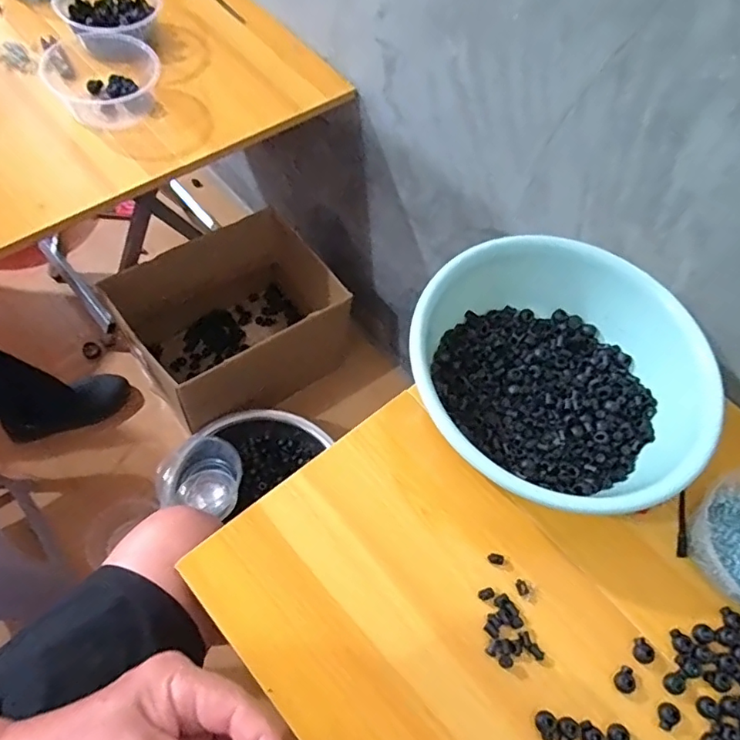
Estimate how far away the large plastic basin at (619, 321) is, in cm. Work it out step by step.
Endpoints: (412, 375), (721, 375)
Physical size ≈ 31.4 cm
Apparent size = 721 − 412 = 309 px
Focal length ≈ 540 px
Distance = focal length × physical size / apparent size = 540 × 31.4 / 309 = 54.9 cm
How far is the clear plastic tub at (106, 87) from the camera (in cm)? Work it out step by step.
Endpoints: (37, 71), (161, 71)
Physical size ≈ 16.7 cm
Apparent size = 161 − 37 = 124 px
Distance = focal length × physical size / apparent size = 540 × 16.7 / 124 = 72.7 cm
